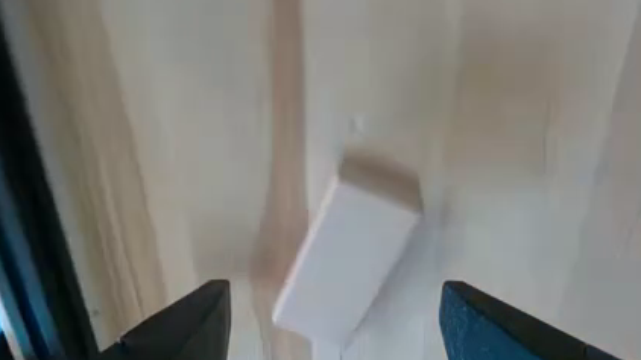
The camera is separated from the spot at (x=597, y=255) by 163mm.
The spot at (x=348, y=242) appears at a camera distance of 155mm.
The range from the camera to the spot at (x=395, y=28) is 144mm.
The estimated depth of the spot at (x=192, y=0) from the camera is 147mm.
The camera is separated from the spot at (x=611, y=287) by 167mm.
